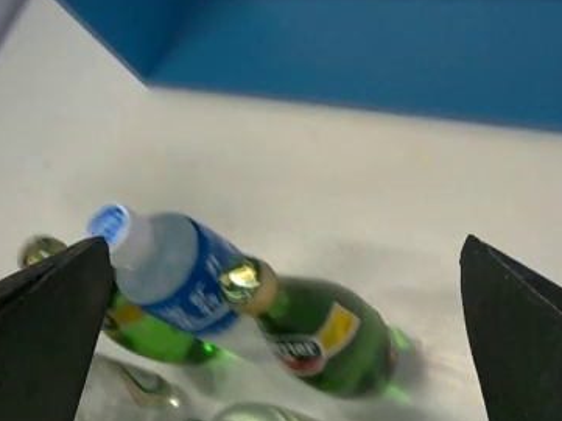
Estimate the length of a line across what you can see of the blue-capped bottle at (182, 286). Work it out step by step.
Physical size ≈ 6.0 cm
Edge pixels: (165, 321), (211, 229)
Size in pixels = √((211 − 165)² + (321 − 229)²) = 103 px
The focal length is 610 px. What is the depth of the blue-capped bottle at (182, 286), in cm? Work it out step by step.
Distance from the camera = focal length × physical size ÷ size in pixels = 610 × 6.0 ÷ 103 = 35.5 cm
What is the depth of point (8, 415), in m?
0.100
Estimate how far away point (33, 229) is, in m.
0.661
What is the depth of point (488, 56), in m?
0.510
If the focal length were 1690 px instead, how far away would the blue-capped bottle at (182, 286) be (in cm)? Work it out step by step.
Distance from the camera = focal length × physical size ÷ size in pixels = 1690 × 6.0 ÷ 103 = 98.4 cm
